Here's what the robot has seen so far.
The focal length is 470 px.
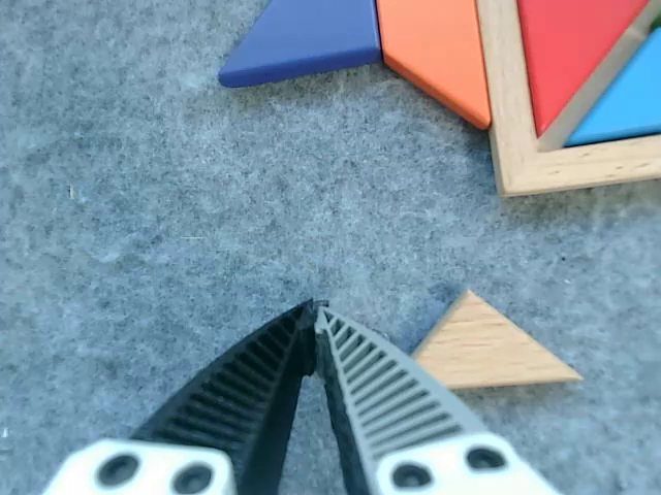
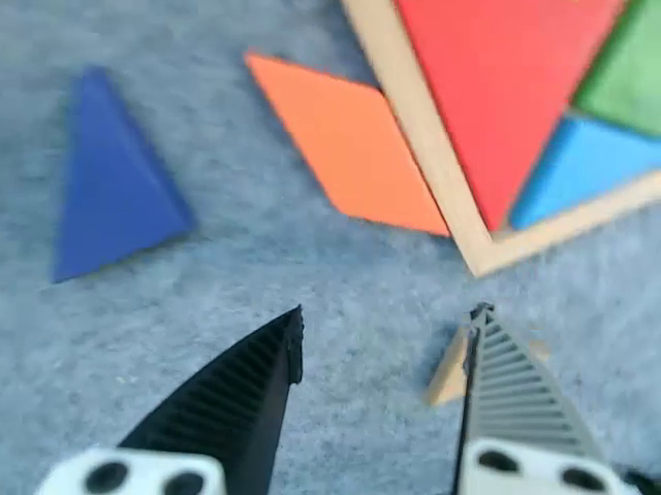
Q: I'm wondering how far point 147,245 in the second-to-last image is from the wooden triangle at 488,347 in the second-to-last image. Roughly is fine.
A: 0.10m
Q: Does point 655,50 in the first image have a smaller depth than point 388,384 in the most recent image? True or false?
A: true
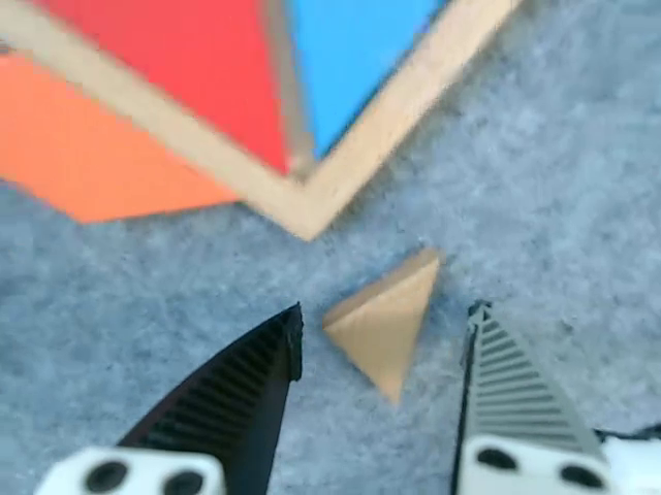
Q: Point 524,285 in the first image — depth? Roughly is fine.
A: 0.12m
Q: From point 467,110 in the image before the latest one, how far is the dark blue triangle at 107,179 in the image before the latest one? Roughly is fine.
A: 0.09m
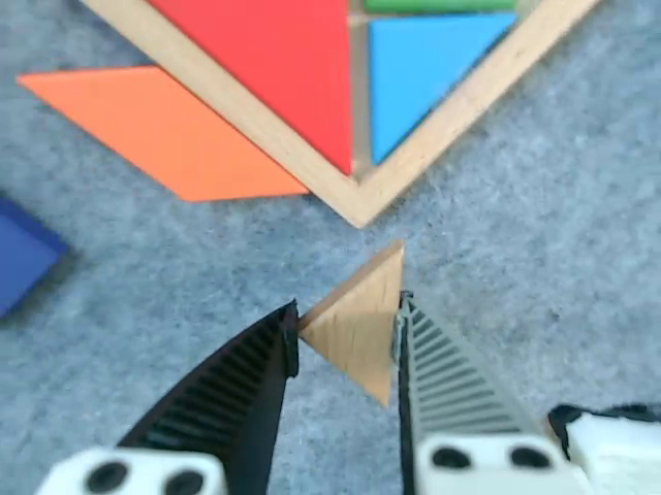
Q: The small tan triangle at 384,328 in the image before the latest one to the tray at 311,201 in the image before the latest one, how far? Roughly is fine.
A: 0.04m
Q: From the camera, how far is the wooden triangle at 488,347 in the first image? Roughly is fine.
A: 0.11m
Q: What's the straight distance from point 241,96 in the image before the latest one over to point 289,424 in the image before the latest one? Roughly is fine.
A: 0.10m
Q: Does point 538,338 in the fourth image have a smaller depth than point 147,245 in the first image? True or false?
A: false
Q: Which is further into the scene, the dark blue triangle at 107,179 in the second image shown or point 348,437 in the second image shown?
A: point 348,437 in the second image shown
